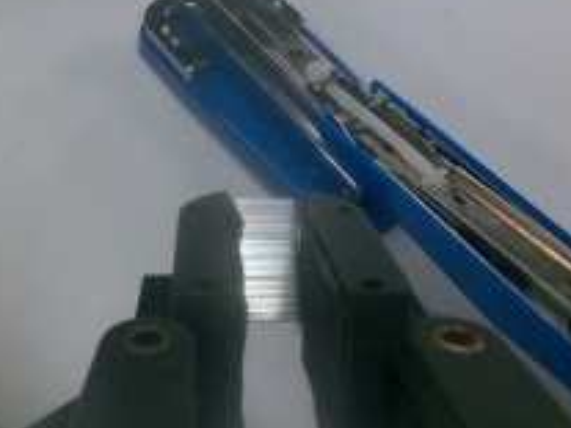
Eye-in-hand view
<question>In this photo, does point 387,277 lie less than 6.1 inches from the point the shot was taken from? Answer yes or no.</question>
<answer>yes</answer>
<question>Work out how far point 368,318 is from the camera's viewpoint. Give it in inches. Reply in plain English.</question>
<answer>It's 2.9 inches away.</answer>
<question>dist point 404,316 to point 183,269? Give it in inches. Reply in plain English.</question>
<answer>That's roughly 1.1 inches.</answer>
